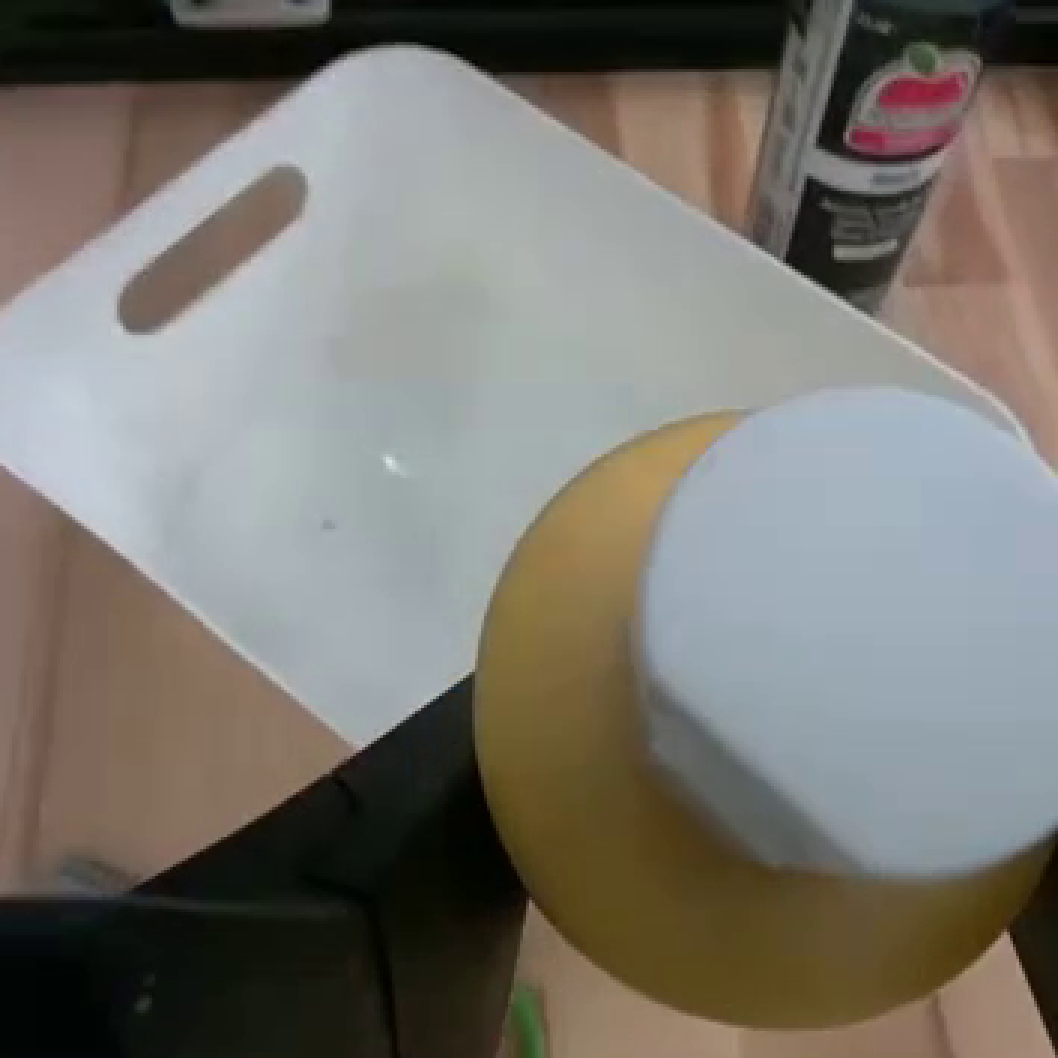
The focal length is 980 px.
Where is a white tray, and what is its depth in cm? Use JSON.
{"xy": [312, 446], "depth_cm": 27.9}
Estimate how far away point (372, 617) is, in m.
0.26
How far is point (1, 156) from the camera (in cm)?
31.9
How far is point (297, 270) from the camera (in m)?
0.24
